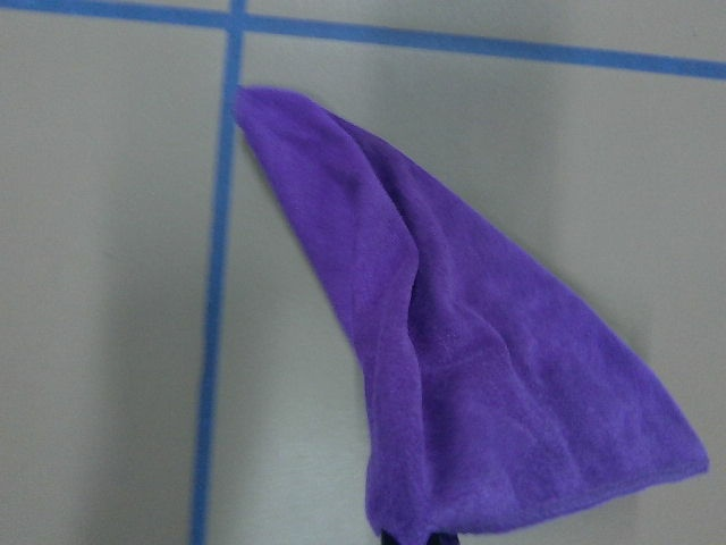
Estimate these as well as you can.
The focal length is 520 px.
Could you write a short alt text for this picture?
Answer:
A crumpled purple cloth lies on a pale surface marked with blue lines.
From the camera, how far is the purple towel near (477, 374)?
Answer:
266 mm
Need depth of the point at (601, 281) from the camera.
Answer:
300 mm
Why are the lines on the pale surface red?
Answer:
They're blue, not red.
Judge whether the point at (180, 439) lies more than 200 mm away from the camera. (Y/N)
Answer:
Y
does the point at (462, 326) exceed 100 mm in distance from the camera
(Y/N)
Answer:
Y
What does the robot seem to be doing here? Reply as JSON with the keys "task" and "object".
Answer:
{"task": "handling or folding a cloth", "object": "purple cloth"}
